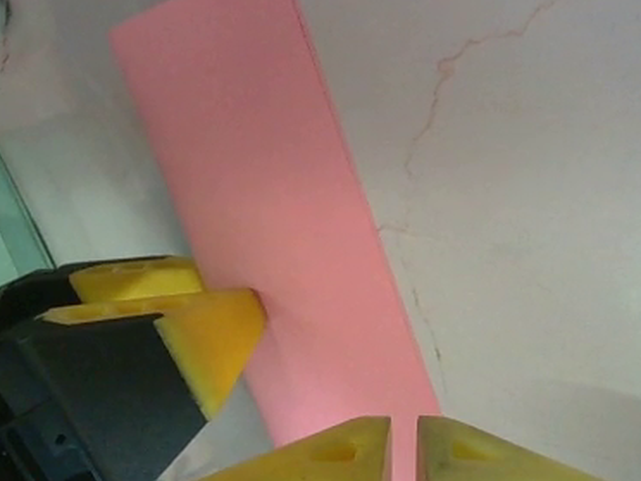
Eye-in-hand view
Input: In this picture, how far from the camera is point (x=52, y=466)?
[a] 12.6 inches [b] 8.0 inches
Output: b
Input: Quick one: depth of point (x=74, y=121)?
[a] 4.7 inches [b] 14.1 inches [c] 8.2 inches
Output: b
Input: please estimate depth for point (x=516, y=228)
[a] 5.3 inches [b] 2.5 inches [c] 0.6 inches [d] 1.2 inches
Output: a
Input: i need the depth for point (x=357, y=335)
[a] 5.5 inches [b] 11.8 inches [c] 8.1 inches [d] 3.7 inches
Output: c
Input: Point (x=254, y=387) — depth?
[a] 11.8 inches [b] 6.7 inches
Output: a
